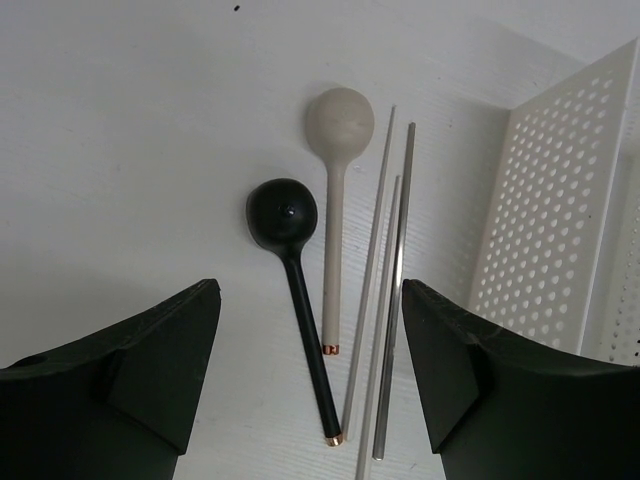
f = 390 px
- how far the black spoon at (283, 215) from gripper fingers
In inches, please. Reply in plain English.
- Distance from the fingertips to the black spoon at (283, 215): 3.8 inches.
- How far am I from the beige spoon at (340, 120), measured at the fingertips (inches)? Use a full sentence.
- The distance from the fingertips to the beige spoon at (340, 120) is 5.4 inches.
